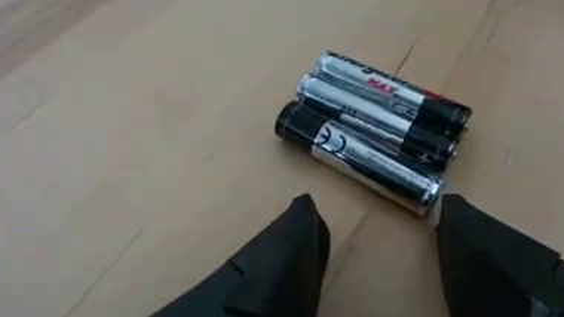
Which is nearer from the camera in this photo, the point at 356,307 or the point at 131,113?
the point at 356,307

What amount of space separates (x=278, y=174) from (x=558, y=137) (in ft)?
0.220

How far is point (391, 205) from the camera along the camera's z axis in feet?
0.338

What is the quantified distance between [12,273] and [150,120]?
0.146ft

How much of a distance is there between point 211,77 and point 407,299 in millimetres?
74

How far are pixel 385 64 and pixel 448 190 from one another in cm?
4.0

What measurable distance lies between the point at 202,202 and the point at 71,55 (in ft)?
0.208

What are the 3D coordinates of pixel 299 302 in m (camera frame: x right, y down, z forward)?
(0.003, 0.023, 0.078)

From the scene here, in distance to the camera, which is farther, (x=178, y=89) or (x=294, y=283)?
(x=178, y=89)

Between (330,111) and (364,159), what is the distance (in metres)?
0.015

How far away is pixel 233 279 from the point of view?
0.071 m

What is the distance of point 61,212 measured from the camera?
11.1 centimetres

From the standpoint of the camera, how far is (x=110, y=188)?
11.4 centimetres

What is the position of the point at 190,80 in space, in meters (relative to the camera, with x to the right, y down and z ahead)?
(-0.024, -0.021, 0.130)

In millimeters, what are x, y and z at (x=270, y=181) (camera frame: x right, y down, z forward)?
(-2, 5, 110)

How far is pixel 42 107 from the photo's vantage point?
129mm

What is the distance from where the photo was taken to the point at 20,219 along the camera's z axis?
0.364 ft

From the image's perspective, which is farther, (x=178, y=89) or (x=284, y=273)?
(x=178, y=89)

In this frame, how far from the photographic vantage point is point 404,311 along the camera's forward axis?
0.090m

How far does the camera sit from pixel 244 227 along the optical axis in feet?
0.347

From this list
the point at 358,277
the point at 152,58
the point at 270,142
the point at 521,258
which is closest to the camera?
the point at 521,258

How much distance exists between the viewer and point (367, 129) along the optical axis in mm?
108

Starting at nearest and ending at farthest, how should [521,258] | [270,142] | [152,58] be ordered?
[521,258] → [270,142] → [152,58]
